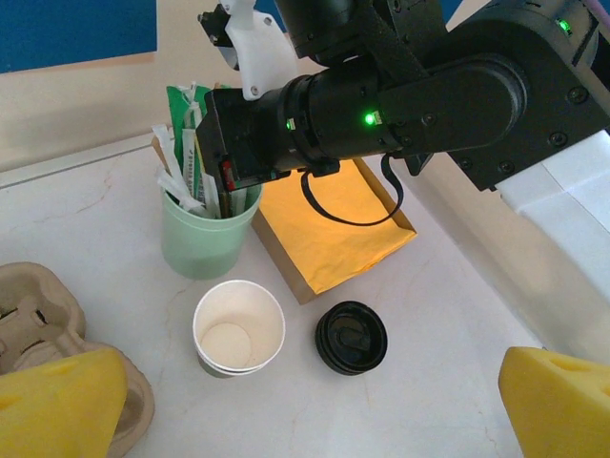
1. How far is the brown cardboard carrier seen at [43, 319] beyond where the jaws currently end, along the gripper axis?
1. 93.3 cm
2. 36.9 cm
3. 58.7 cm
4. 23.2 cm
4
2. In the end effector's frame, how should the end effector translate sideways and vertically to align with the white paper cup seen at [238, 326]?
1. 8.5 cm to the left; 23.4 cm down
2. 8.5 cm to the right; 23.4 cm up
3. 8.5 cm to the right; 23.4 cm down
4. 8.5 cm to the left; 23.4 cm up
1
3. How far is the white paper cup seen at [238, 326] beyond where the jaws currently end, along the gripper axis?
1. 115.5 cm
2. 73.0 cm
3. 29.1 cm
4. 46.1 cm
3
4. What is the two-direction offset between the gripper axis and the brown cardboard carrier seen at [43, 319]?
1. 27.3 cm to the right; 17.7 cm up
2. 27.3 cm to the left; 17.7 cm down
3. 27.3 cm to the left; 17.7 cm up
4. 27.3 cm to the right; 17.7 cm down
2
